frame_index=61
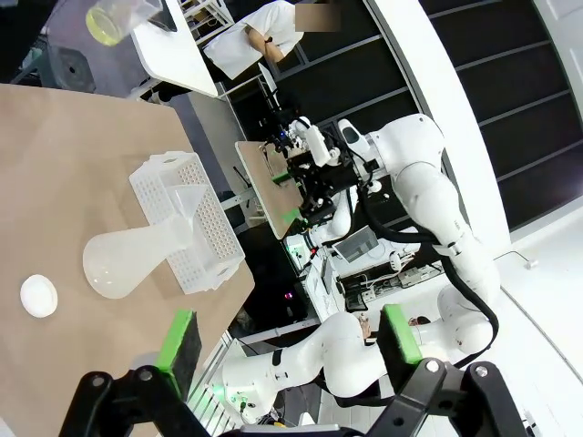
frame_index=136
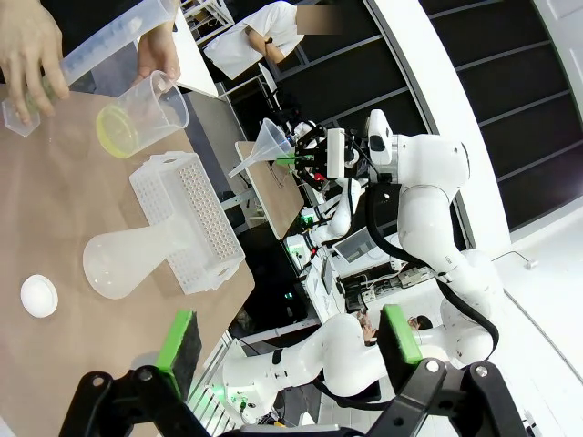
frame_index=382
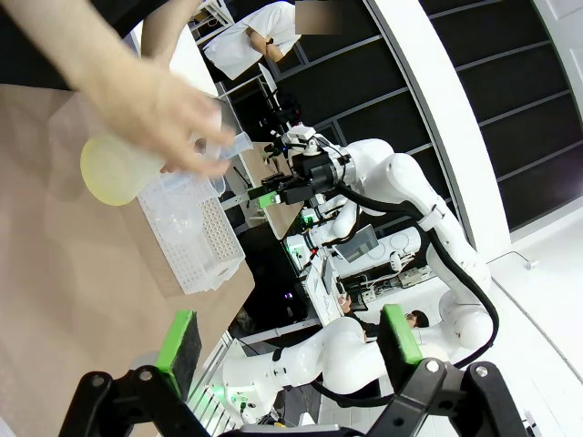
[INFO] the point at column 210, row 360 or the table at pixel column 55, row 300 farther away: the point at column 210, row 360
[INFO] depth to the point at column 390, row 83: 4.053 m
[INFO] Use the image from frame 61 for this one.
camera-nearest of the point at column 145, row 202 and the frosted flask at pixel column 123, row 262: the frosted flask at pixel column 123, row 262
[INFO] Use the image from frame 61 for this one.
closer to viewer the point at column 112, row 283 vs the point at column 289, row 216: the point at column 112, row 283
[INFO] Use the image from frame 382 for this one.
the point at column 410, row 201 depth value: 0.635 m
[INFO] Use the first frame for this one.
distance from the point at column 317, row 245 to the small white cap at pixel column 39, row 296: 1.693 m
